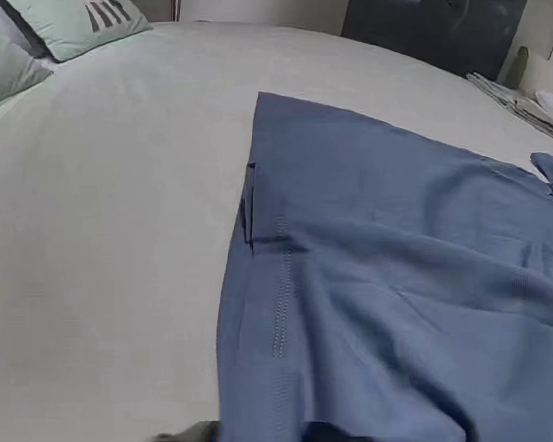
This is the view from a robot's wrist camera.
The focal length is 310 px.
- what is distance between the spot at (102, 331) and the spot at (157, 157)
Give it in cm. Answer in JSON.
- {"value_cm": 14.8}
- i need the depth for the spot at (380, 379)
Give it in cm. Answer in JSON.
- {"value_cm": 13.3}
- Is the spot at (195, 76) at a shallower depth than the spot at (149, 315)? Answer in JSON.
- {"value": false}
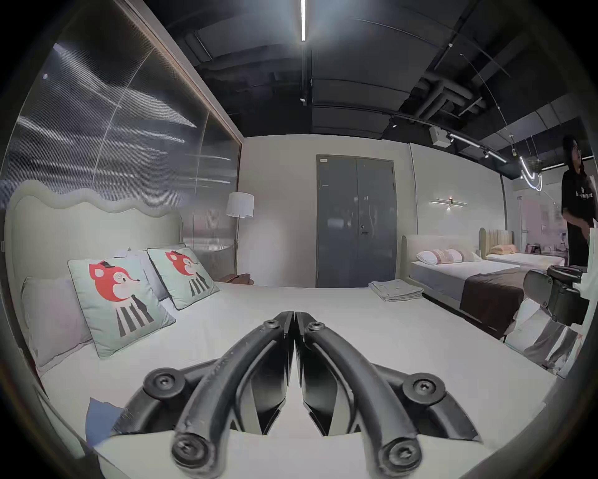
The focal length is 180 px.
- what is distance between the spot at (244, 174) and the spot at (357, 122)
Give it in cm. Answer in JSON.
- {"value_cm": 213.3}
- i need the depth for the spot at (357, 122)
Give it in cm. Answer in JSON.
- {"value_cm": 243.1}
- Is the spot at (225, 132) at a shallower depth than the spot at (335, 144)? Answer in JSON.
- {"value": true}
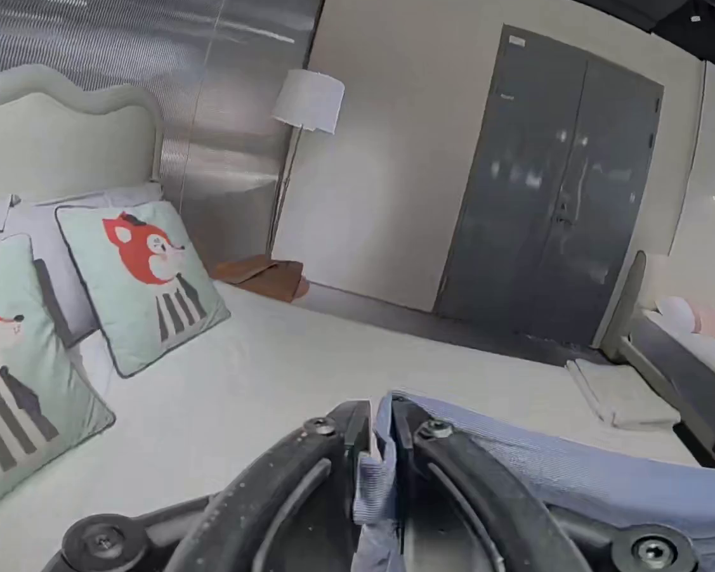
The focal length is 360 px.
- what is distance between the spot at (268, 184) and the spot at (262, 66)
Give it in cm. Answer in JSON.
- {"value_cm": 81.2}
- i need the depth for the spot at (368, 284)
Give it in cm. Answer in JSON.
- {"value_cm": 279.8}
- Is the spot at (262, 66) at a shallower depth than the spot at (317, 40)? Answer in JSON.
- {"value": true}
